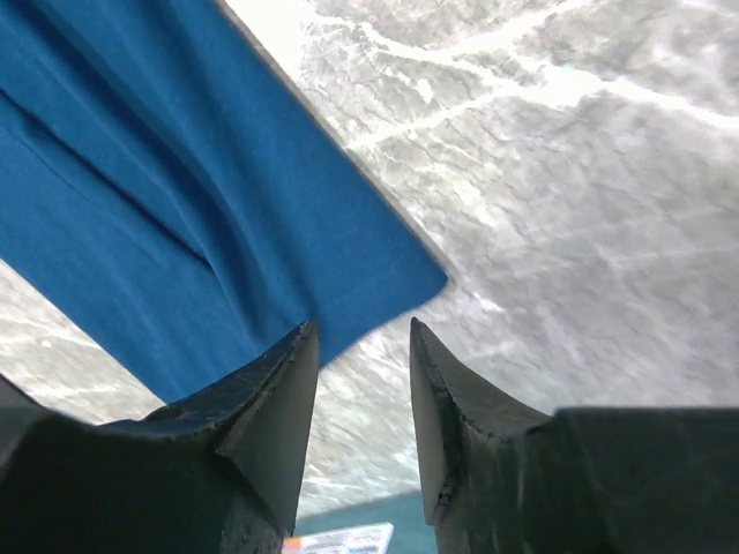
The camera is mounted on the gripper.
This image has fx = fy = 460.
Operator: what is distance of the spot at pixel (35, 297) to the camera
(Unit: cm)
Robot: 29.7 cm
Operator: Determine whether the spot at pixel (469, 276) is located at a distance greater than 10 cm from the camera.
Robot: Yes
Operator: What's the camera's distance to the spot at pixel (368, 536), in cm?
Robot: 29.3 cm
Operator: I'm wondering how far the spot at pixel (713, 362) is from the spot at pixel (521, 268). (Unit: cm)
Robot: 10.4 cm
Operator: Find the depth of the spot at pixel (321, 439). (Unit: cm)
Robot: 30.7 cm
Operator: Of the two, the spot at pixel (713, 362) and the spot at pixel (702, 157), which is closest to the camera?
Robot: The spot at pixel (702, 157)
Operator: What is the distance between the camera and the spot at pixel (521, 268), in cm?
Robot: 21.1 cm
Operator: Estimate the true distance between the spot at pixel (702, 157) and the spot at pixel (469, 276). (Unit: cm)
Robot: 10.3 cm
